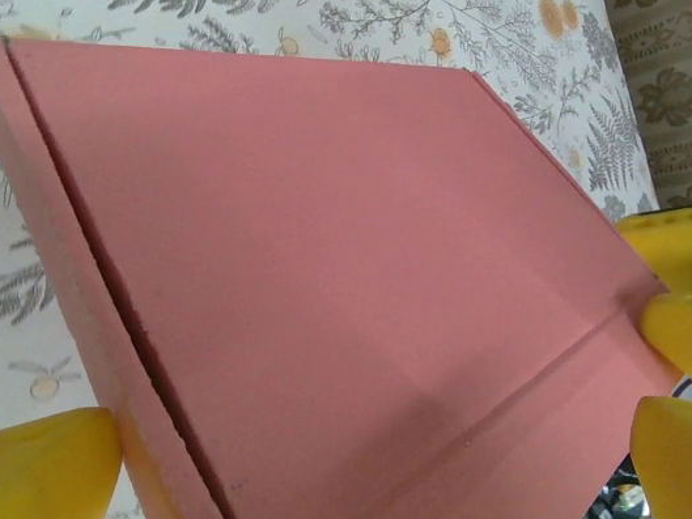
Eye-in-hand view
measured fingertip distance to the paper box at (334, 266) = 4cm
